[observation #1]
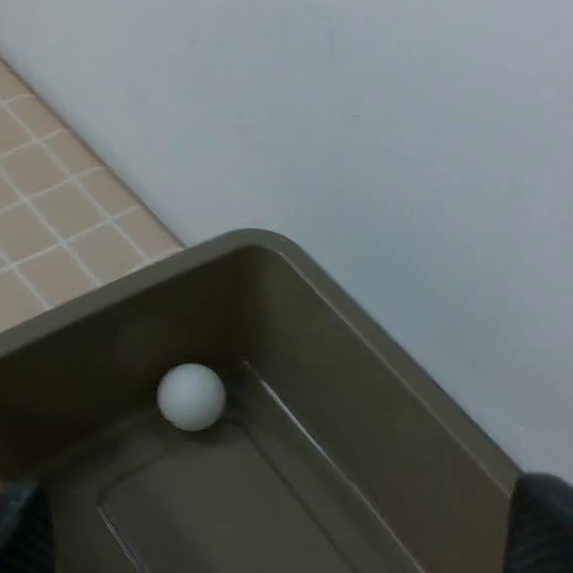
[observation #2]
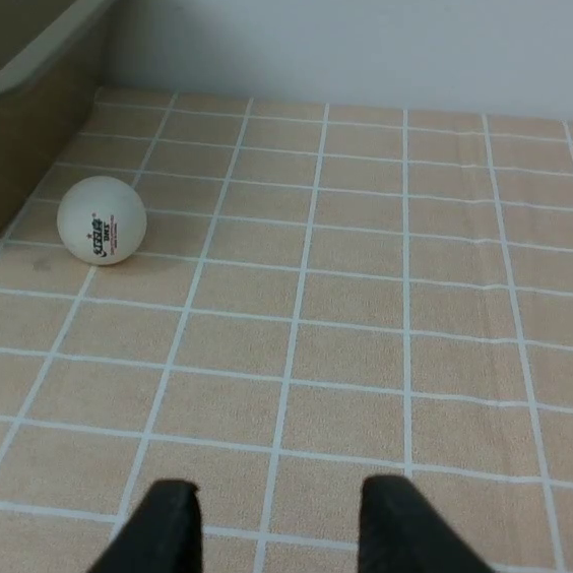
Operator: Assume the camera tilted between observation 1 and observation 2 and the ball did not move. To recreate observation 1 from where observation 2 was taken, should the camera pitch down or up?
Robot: up
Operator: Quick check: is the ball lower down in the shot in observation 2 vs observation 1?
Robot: no
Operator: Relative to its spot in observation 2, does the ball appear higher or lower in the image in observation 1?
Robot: lower
